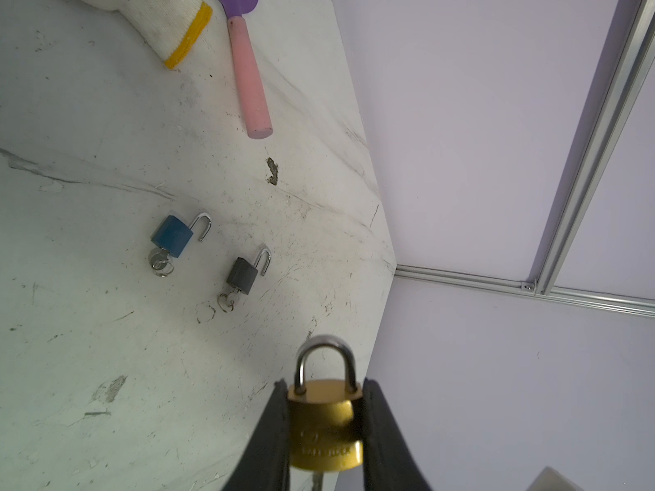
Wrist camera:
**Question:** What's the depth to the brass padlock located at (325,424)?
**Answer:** 7.5 cm.

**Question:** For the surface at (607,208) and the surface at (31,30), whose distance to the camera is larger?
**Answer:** The surface at (607,208).

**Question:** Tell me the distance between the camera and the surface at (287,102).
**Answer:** 35.1 cm.

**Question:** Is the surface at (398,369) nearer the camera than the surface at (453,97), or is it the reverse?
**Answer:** The surface at (453,97).

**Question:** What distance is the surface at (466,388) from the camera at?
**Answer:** 69.1 cm.

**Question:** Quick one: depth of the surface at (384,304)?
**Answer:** 80.4 cm.

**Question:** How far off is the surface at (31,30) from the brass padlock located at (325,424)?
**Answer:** 24.4 cm.

